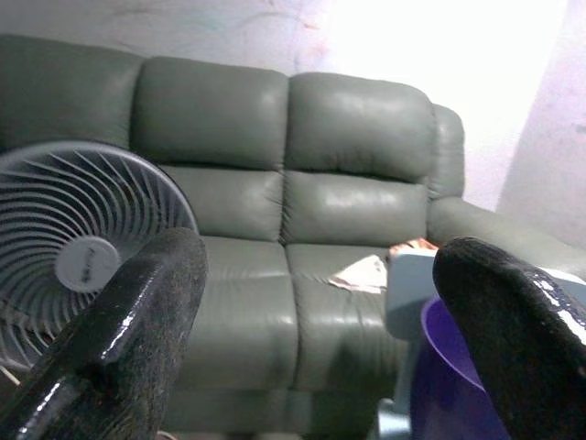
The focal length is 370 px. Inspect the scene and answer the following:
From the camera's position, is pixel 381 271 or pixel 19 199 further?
pixel 381 271

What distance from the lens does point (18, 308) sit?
392 mm

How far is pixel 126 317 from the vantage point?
2.38 inches

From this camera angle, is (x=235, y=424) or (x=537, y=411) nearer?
(x=537, y=411)

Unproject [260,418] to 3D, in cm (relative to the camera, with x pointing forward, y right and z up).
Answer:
(86.7, -8.4, -46.7)

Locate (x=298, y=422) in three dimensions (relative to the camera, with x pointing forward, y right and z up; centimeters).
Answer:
(89.2, 0.4, -48.9)

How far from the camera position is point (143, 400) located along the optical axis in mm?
65

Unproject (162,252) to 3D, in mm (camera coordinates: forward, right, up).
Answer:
(79, -28, -7)

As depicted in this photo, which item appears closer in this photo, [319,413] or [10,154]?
[10,154]

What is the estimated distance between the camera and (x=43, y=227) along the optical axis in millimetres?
386

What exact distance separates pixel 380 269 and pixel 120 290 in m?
1.037

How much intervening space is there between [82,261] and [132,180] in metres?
0.103

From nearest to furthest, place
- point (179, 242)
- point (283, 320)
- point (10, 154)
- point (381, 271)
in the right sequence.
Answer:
point (179, 242), point (10, 154), point (283, 320), point (381, 271)

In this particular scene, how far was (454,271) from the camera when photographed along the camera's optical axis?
9.3 centimetres

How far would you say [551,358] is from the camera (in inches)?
2.42

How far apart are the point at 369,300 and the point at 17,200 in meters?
0.737

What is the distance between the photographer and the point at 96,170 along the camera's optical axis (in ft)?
1.319

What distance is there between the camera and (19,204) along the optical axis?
0.375 m

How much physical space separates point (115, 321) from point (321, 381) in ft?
2.759

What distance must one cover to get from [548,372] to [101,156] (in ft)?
1.425

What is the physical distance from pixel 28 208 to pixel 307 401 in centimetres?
71.2

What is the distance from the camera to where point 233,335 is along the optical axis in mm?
773

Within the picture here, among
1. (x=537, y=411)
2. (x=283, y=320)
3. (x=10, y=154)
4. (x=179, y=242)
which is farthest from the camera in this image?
(x=283, y=320)
